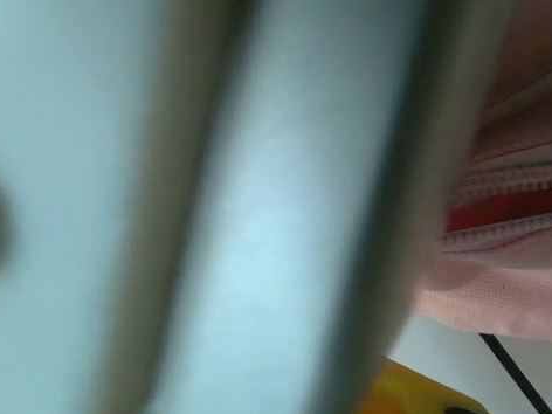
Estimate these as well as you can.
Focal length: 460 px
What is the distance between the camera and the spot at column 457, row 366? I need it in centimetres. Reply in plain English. The depth is 16.0 cm.
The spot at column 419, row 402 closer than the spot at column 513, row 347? yes
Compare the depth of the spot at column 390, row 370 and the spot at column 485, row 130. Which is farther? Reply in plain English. The spot at column 485, row 130 is further away.
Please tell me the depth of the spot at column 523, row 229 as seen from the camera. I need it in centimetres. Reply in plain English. Around 12.1 cm.
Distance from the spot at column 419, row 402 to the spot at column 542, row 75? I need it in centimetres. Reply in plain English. It comes to 10.1 cm.
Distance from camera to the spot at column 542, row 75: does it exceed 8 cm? yes
